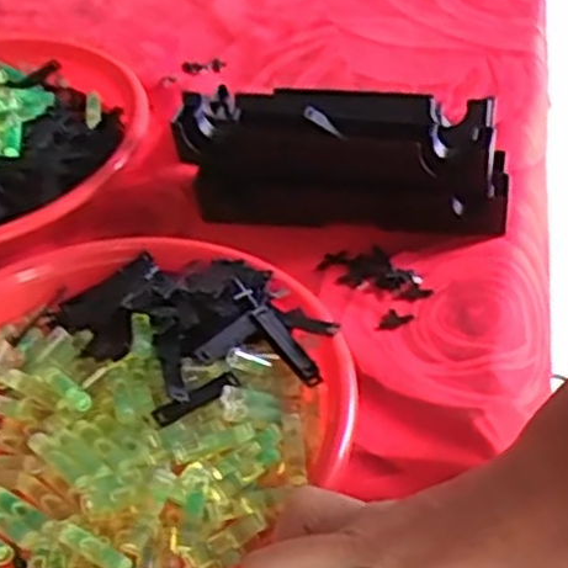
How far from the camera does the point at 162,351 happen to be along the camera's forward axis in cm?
45.2

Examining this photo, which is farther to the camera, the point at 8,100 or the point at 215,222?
the point at 8,100

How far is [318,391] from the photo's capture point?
44.3cm

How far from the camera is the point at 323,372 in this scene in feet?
1.47

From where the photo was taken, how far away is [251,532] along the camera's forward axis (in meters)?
0.39

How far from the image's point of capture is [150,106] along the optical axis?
0.68 meters

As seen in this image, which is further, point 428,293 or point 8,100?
point 8,100

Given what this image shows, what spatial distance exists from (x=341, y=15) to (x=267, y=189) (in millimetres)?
280

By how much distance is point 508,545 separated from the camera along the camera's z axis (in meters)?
0.26

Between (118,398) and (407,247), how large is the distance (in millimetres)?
203

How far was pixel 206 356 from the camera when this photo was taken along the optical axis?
44.5 centimetres

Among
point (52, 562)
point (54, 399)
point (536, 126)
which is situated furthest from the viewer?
point (536, 126)

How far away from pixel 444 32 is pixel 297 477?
18.43 inches

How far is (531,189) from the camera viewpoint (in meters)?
0.59

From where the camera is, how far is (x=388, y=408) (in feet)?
1.46

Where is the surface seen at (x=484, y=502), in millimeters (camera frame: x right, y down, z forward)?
(67, 72, 277)

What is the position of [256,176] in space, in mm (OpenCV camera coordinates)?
(-16, -65, 563)

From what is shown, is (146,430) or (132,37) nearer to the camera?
(146,430)

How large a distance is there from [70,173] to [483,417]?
0.33m

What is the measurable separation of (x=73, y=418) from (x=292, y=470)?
11.9cm

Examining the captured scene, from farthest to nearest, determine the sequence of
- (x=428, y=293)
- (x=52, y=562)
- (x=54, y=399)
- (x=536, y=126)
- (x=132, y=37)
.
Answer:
(x=132, y=37) > (x=536, y=126) > (x=428, y=293) > (x=54, y=399) > (x=52, y=562)

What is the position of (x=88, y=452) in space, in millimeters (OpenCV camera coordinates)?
(-97, 84, 432)

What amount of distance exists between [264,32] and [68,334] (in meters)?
0.39
